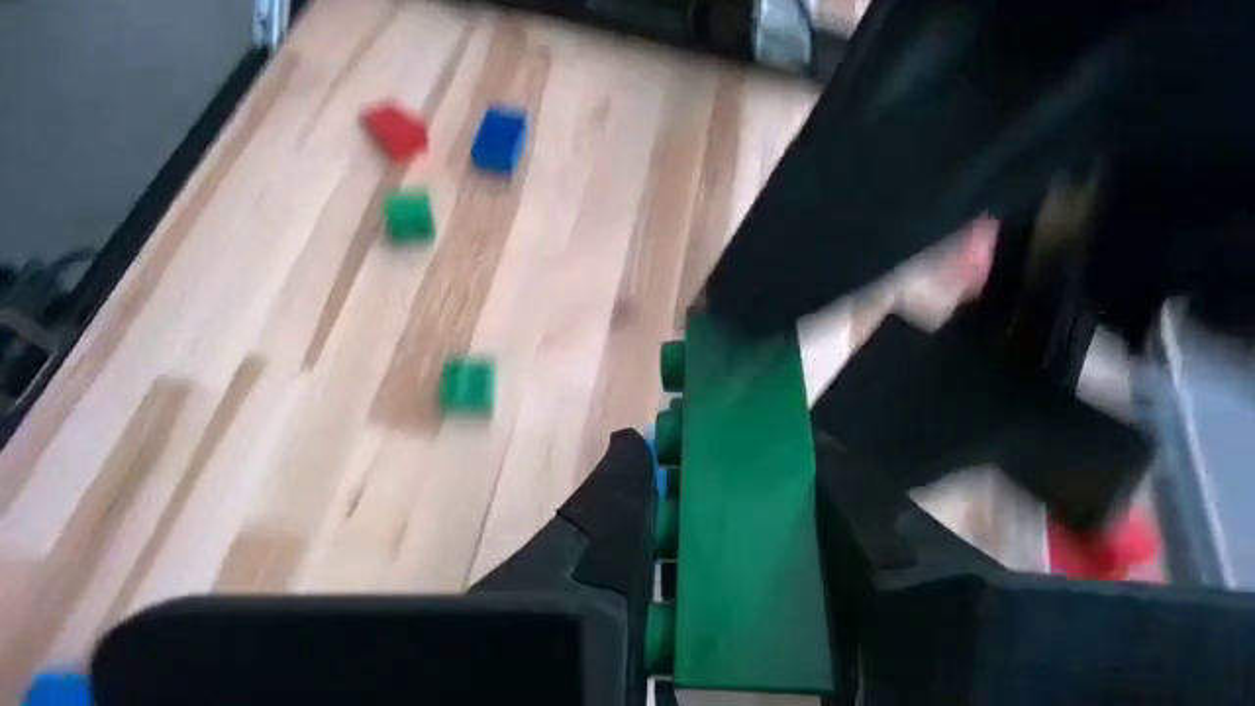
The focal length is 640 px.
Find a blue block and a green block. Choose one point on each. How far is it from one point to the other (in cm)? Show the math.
Blue block: at (502, 128), depth ≈ 48.6 cm
Green block: at (752, 616), depth ≈ 7.5 cm
Offset across the image ≈ 23.8 cm
Depth offset = 48.6 - 7.5 = 41.1 cm
Distance = sqrt(offset across the image^2 + depth offset^2) = sqrt(23.8^2 + 41.1^2) = 47.5 cm
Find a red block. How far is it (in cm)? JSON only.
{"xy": [399, 130], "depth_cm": 48.8}
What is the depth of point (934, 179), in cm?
8.5
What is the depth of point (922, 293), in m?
0.497
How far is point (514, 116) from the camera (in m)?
0.492
